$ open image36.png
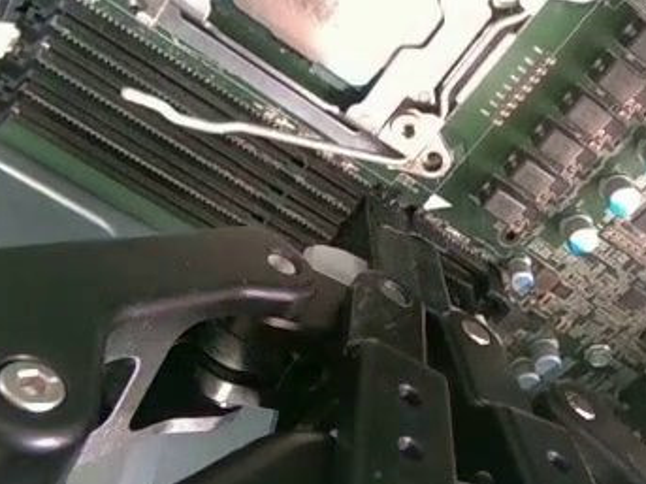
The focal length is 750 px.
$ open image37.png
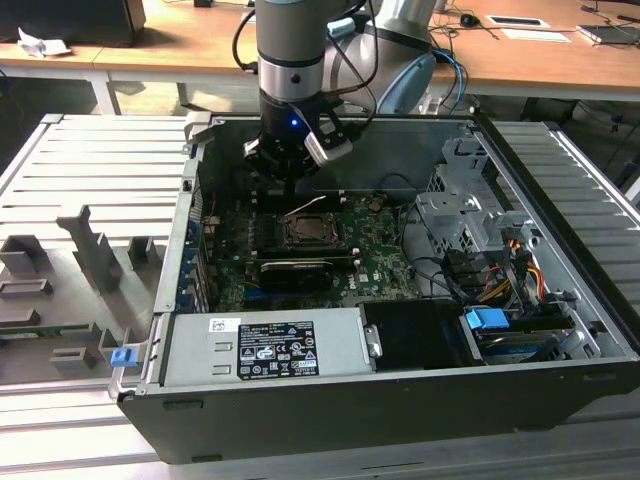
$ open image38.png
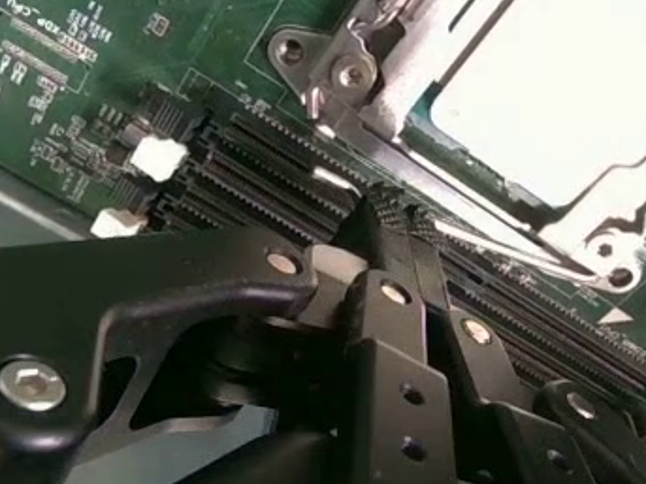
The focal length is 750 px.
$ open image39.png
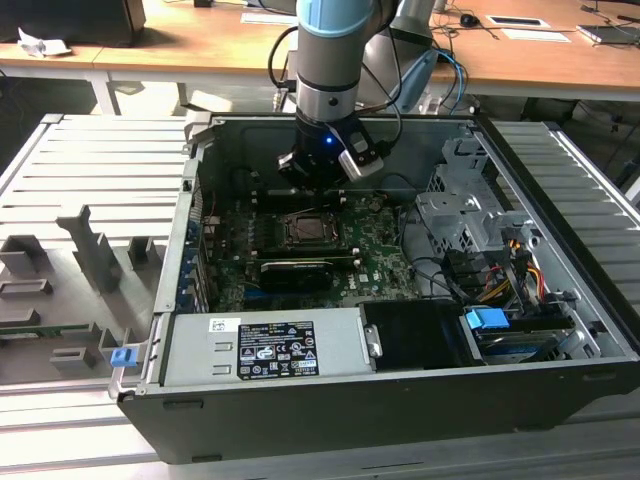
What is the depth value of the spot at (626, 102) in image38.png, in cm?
14.8
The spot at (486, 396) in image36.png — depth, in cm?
10.5
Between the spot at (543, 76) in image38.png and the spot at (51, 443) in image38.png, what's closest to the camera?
spot at (51, 443) in image38.png
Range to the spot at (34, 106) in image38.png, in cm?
16.8
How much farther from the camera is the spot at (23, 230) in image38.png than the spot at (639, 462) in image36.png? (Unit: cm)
6.6
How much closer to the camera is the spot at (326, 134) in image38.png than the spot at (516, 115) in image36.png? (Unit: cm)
2.9
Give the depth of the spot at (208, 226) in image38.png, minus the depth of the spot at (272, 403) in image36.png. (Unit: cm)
7.0
